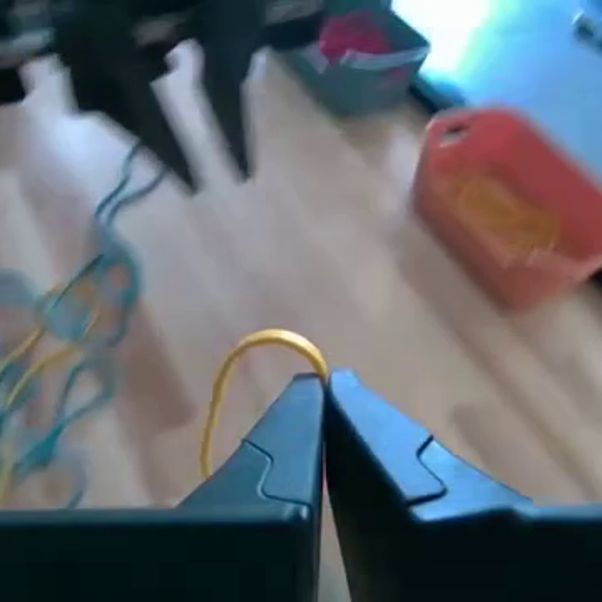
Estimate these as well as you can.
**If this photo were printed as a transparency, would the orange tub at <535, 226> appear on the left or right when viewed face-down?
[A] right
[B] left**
[B] left

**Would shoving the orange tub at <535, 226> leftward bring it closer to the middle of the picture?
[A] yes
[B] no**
[A] yes

